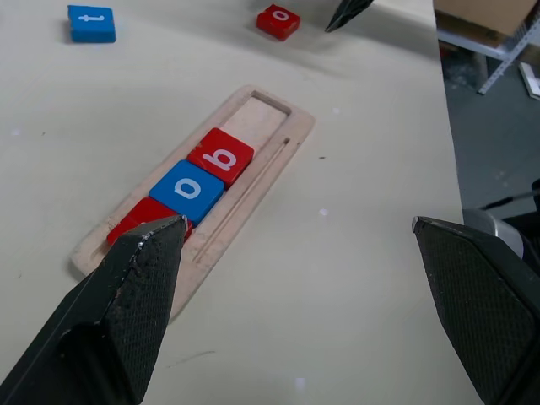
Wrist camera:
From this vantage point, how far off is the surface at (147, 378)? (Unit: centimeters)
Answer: roughly 7.2 cm
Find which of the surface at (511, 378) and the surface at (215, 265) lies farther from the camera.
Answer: the surface at (215, 265)
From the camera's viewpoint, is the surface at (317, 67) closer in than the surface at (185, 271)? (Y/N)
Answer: N
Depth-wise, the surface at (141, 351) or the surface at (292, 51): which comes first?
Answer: the surface at (141, 351)
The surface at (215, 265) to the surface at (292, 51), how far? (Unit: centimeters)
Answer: roughly 19.7 cm
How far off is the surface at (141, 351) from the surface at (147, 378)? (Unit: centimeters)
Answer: roughly 0.8 cm
